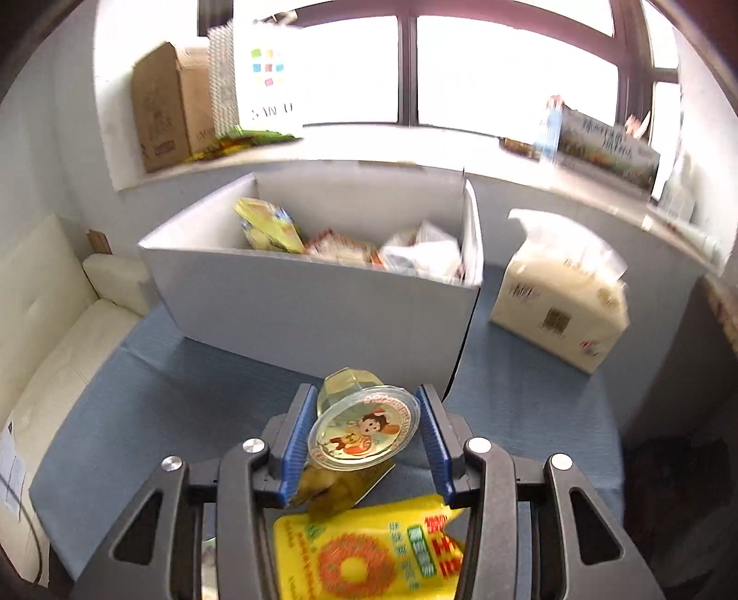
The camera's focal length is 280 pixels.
Measure the straight-line distance from point <354, 151> to the box at pixel <314, 305>. [inches]
13 inches
Which of the box at pixel <314, 305> and the yellow snack bag at pixel <369, 549> is at the greater distance from the camera?
the box
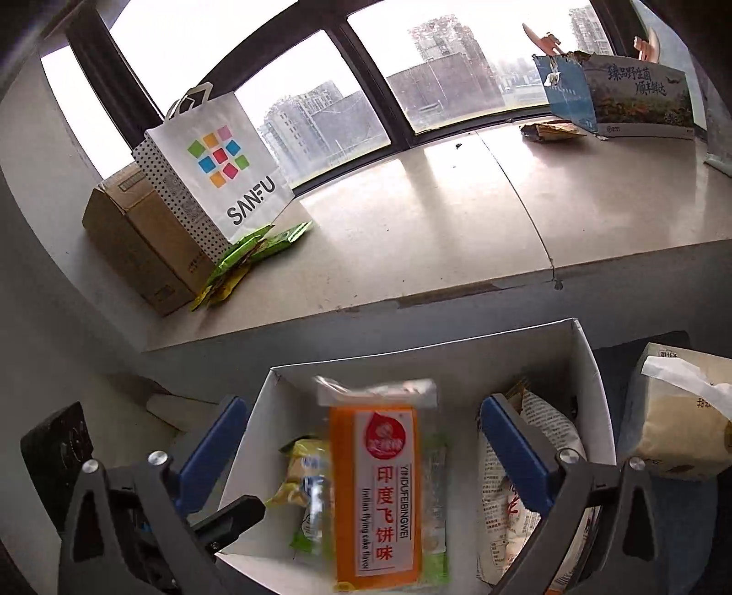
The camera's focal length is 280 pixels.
Measure the straight-line distance from point <460, 418> to point <373, 243>. [inches]
9 inches
Which of point <481, 113> and point <460, 418> is at the greater distance from the camera?
point <481, 113>
